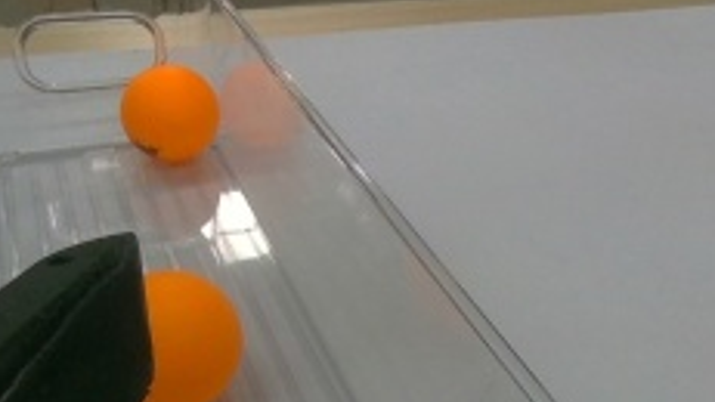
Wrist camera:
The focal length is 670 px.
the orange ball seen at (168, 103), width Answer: about 38 millimetres
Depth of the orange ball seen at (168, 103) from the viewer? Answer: about 270 millimetres
